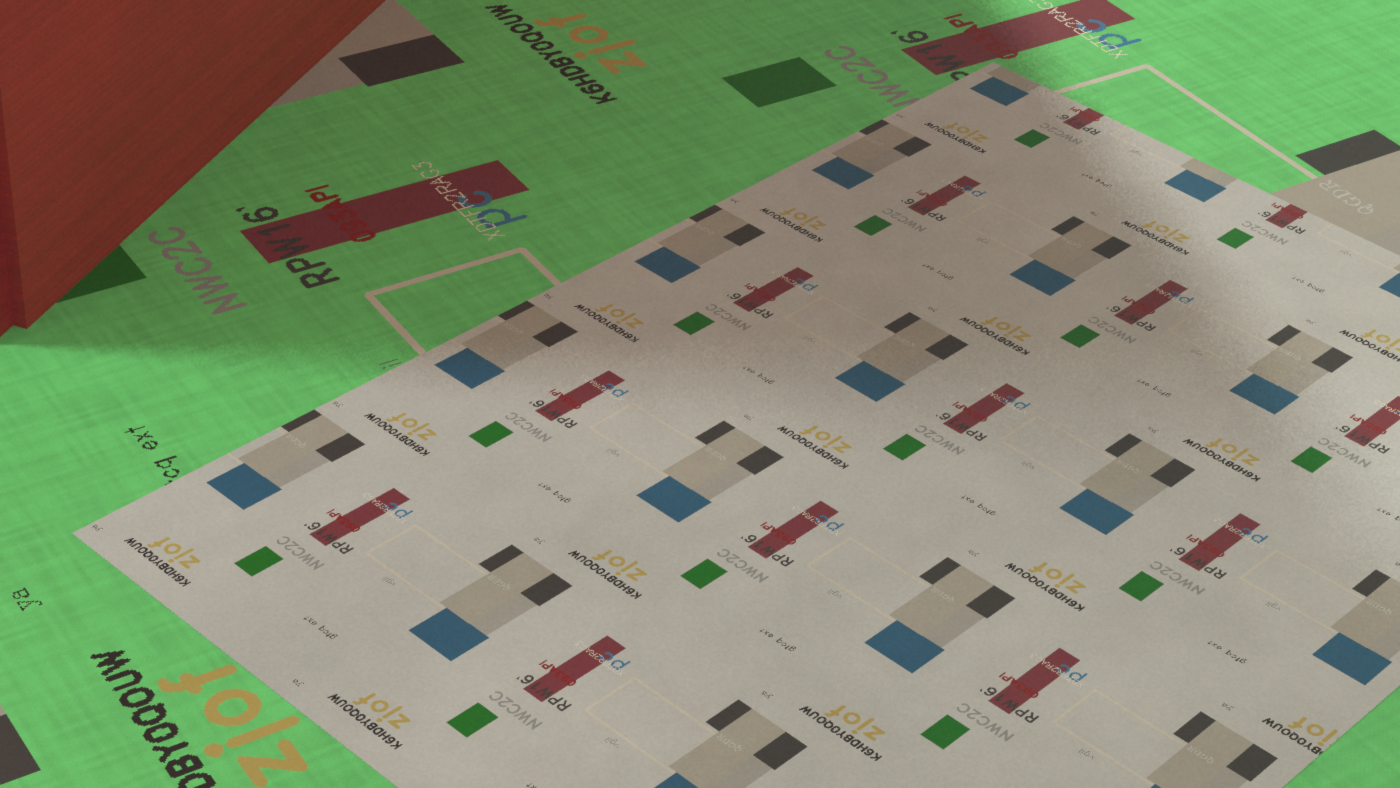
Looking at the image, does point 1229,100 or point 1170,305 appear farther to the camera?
point 1229,100

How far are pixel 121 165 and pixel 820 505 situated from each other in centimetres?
18.4

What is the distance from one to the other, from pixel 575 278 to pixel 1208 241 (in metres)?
0.156

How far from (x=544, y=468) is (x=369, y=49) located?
0.185 meters

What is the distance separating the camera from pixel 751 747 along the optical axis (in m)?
0.497

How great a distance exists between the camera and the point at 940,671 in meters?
0.517

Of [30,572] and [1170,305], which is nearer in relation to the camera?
[30,572]

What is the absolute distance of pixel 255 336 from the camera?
1.952ft

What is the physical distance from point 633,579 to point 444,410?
0.068 meters

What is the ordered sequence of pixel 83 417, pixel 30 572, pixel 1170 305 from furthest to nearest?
1. pixel 1170 305
2. pixel 83 417
3. pixel 30 572

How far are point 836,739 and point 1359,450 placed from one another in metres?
0.154

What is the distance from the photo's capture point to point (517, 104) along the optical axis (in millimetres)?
685

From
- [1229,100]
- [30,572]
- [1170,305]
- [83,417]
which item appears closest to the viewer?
[30,572]

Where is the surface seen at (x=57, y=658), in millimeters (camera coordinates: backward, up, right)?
(-506, -50, -122)

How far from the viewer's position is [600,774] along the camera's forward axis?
0.489 m

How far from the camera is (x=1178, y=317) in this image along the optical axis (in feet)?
2.040

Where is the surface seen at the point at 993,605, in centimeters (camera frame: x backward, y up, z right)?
(-53.4, -4.2, 5.9)

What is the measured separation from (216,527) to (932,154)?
22.5 cm

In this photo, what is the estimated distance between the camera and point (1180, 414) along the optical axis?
1.937ft

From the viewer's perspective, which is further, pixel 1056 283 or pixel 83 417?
pixel 1056 283

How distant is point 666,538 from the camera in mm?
545

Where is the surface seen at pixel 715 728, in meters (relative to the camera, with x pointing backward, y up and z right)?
(-0.500, -0.063, 0.003)

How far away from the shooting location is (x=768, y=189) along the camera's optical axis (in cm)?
65.7
